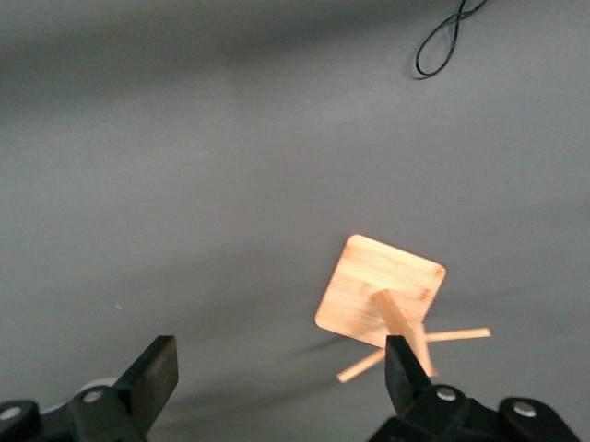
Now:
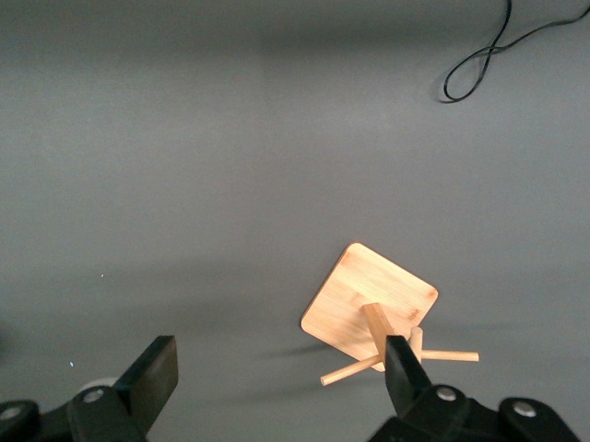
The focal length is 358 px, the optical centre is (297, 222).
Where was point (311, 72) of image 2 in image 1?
[279, 74]
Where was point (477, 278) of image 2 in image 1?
[481, 248]
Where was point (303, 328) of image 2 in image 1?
[318, 324]
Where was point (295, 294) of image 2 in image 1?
[304, 293]
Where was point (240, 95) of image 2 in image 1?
[214, 110]
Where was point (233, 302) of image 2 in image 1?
[246, 311]
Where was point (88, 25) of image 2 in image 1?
[54, 69]
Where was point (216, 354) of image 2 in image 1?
[239, 363]
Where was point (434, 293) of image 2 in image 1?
[441, 270]
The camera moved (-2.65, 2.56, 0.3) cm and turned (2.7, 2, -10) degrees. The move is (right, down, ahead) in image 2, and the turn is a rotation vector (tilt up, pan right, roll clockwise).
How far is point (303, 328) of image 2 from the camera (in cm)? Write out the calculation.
Same point in image 1: (318, 324)
Lens distortion: small
With the camera's turn undone = (318, 324) rotated by (-2.7, -2, 10) degrees = (286, 343)
Disparity in x = 286 − 303 = -17 px
Pixels from centre = 286 − 297 = -11 px
Depth = (focal length × move right − pixels from centre × move ahead) ÷ disparity = (358 × (-2.65) − (-11) × 0.3) ÷ (-17) = (-948.7 − (-3.3)) ÷ (-17) = -945.4 ÷ (-17) = 55.6 cm
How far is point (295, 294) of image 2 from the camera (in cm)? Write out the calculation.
Same point in image 1: (304, 293)
Lens distortion: small
With the camera's turn undone = (304, 293) rotated by (-2.7, -2, 10) degrees = (278, 310)
Disparity in x = 278 − 295 = -17 px
Pixels from centre = 278 − 297 = -19 px
Depth = (focal length × move right − pixels from centre × move ahead) ÷ disparity = (358 × (-2.65) − (-19) × 0.3) ÷ (-17) = (-948.7 − (-5.7)) ÷ (-17) = -943 ÷ (-17) = 55.5 cm
